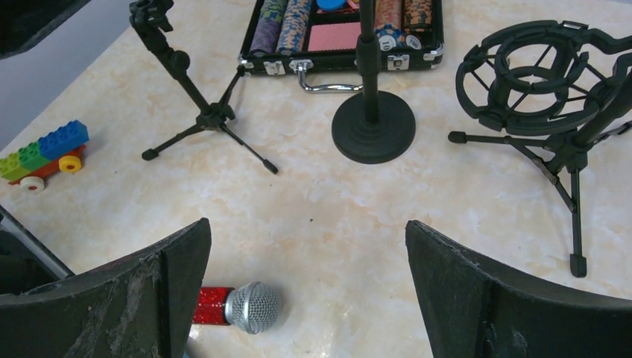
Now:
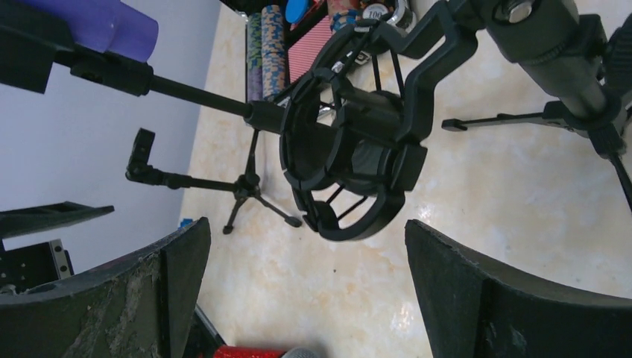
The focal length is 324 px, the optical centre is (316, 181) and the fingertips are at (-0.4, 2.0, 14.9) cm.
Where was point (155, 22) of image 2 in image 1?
out of view
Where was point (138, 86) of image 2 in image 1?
out of view
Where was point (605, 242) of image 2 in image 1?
[537, 228]
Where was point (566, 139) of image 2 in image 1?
[522, 168]
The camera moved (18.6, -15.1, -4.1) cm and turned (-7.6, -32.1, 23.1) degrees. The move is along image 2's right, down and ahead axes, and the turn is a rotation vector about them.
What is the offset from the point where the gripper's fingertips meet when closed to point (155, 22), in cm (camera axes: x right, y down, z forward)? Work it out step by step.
Match in image 1: out of view, so can't triangulate
Estimated depth ≈ 17.6 cm
Right of the camera ≈ -8.9 cm
Down from the camera ≈ -8.8 cm
From the fingertips = (right, down, depth) − fingertips = (-8.9, -8.8, 17.6) − (-0.4, 2.0, 14.9) = (-8.5, -10.8, 2.7) cm
Between the fingers? no
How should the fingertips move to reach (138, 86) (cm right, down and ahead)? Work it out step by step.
Match in image 1: out of view, so can't triangulate
Estimated depth ≈ 20.7 cm
Right of the camera = (x − centre x) × depth ÷ focal length = (138 − 316) × 20.7 ÷ 324 = -11.4 cm
Down from the camera = (y − centre y) × depth ÷ focal length = (86 − 181) × 20.7 ÷ 324 = -6.1 cm
From the fingertips = (right, down, depth) − fingertips = (-11.4, -6.1, 20.7) − (-0.4, 2.0, 14.9) = (-11.0, -8.1, 5.8) cm
Between the fingers? no
